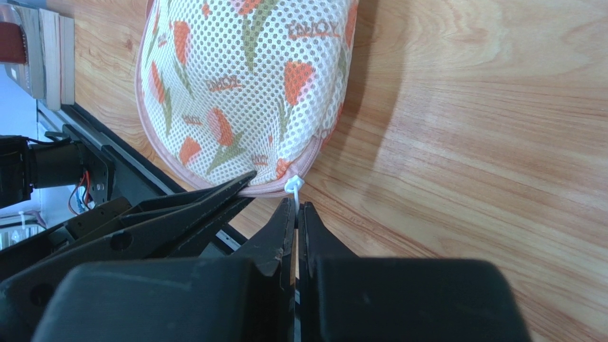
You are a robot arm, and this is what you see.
In this image, the depth of the spot at pixel (369, 184) is roughly 0.175m.
The camera sees the bag at (250, 85) at a depth of 0.154m.
Comparing the spot at pixel (272, 204) and the spot at pixel (62, 28), the more distant object is the spot at pixel (62, 28).
Of the spot at pixel (338, 141) and the spot at pixel (508, 24), the more remote from the camera is the spot at pixel (338, 141).
The estimated depth of the spot at pixel (463, 173) from the camera is 0.144m.
The z-distance from the camera to the spot at pixel (512, 50) is 0.127m.
The real-world distance between the spot at pixel (463, 173) and the bag at (250, 85) is approximately 0.111m.
